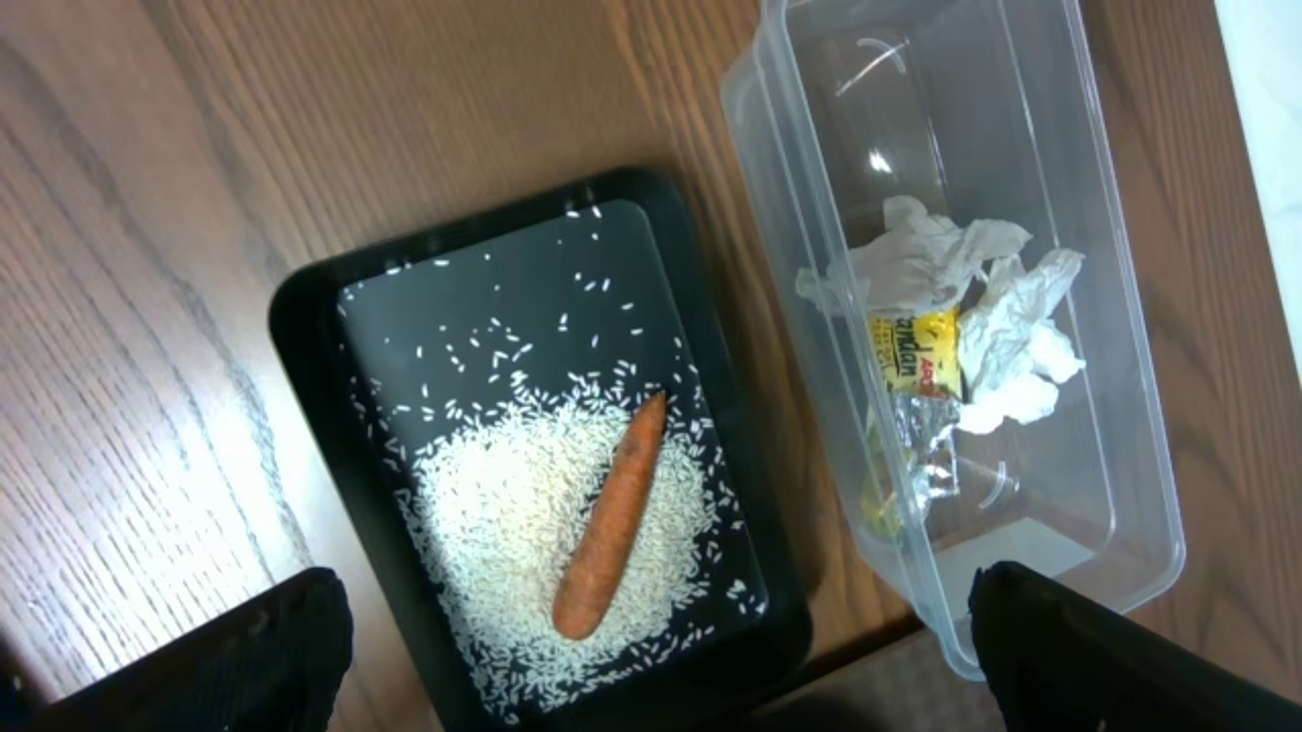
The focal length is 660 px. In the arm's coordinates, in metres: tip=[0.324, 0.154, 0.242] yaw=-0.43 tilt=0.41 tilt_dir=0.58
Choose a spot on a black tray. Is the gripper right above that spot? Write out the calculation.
Black tray: pixel (403, 293)
Where the gripper would land: (541, 378)
Error right in the picture ≈ -0.066 m
Error up in the picture ≈ 0.042 m
Picture right, in the arm's axes = (cos(yaw), sin(yaw)) = (cos(-0.43), sin(-0.43)) = (0.909, -0.417)
Picture up, in the arm's axes = (-sin(yaw), cos(yaw)) = (0.417, 0.909)
Move = error right × picture right + error up × picture up = -0.066 × (0.909, -0.417) + 0.042 × (0.417, 0.909) = (-0.042, 0.066) m
Goal = tip + move = (0.324, 0.154) + (-0.042, 0.066) = (0.282, 0.220) m
Length of the move = √((-0.042)² + 0.066²) = 0.078 m
Lined up (within 0.02 m)? 0.078 ≥ 0.02, so no
